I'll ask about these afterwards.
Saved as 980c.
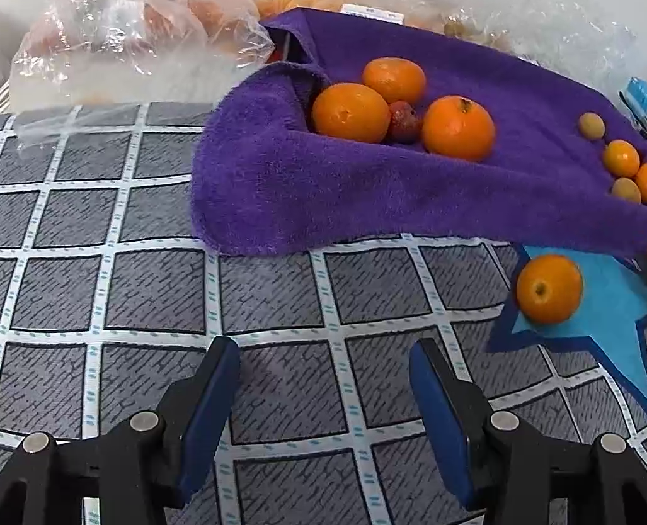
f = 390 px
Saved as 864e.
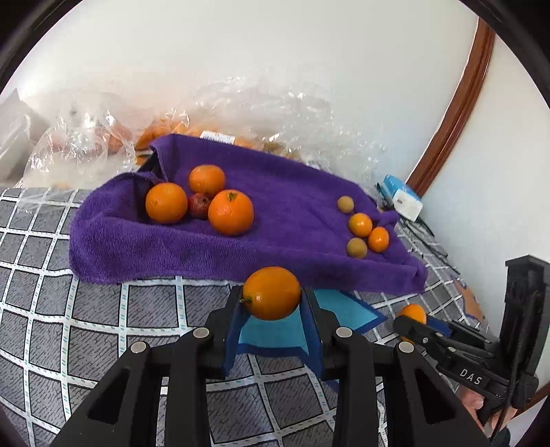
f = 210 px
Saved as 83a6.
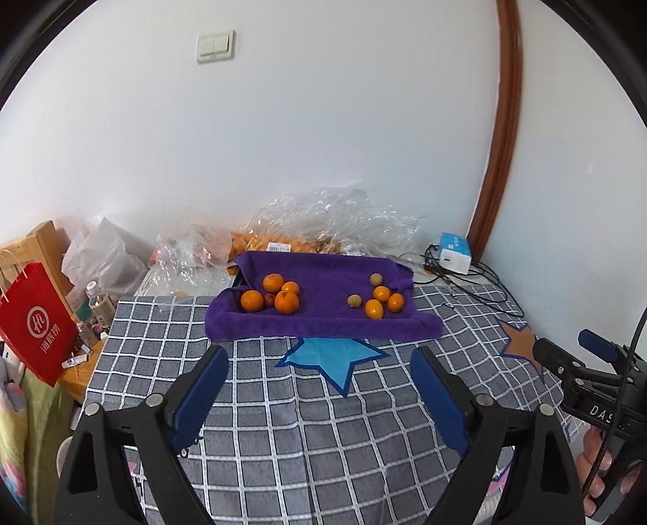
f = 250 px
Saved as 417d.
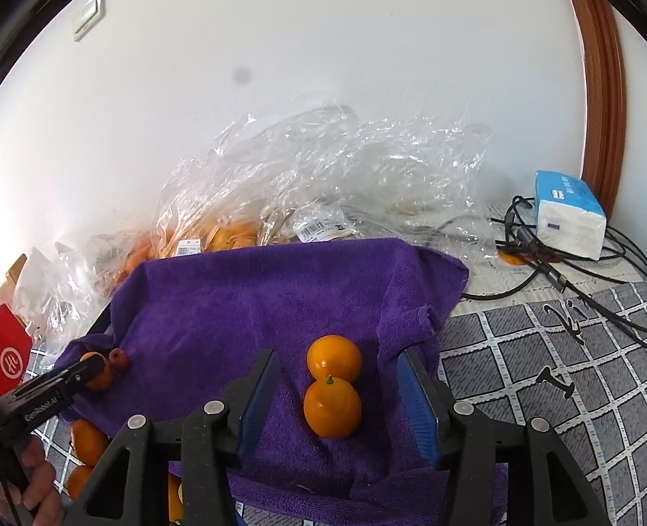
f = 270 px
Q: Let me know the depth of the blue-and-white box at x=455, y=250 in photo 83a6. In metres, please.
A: 0.594 meters
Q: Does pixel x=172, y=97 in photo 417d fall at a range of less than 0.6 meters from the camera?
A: Yes
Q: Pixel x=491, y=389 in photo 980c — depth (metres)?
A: 0.130 meters
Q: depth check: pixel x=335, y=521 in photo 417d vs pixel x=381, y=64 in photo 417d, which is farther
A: Pixel x=381, y=64 in photo 417d
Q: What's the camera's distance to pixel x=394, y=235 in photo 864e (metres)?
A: 0.269 meters
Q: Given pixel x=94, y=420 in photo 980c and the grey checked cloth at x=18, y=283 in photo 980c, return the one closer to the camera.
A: Pixel x=94, y=420 in photo 980c
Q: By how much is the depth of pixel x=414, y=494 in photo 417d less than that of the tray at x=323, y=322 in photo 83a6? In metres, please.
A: 0.307 meters
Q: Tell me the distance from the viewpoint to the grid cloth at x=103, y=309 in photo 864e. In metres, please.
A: 0.103 meters
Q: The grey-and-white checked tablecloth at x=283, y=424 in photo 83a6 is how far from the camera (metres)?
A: 0.268 meters
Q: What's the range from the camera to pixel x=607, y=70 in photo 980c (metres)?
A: 0.365 meters
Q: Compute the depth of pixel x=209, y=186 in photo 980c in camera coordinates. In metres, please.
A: 0.137 meters
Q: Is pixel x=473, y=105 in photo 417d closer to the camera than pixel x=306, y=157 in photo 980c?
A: No
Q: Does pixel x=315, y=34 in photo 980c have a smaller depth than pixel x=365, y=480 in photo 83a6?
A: No
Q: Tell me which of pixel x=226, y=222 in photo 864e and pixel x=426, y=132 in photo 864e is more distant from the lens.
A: Pixel x=426, y=132 in photo 864e
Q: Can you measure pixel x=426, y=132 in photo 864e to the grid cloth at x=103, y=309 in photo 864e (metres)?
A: 0.807 meters
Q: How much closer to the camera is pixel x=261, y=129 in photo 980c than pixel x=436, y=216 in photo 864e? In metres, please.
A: 0.395 meters
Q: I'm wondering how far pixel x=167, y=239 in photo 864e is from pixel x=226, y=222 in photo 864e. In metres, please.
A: 0.059 meters
